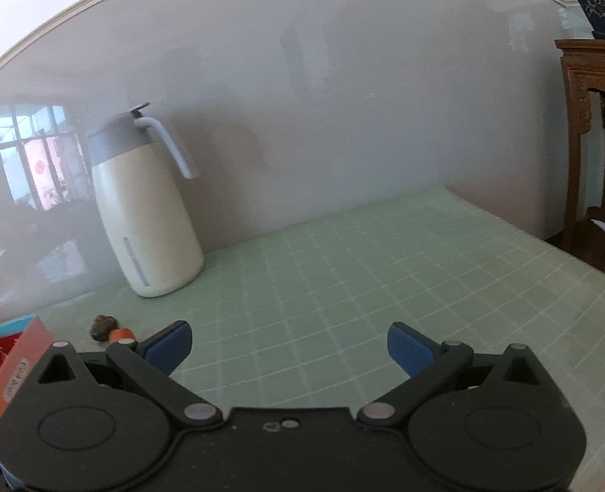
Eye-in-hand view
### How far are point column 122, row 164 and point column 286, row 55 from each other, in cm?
about 31.6 centimetres

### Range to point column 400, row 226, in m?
about 0.449 metres

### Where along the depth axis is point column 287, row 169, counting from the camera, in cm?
about 51.3 centimetres

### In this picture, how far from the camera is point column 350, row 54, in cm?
about 46.0 centimetres

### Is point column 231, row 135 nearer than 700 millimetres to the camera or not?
yes

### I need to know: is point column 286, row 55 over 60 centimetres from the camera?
no

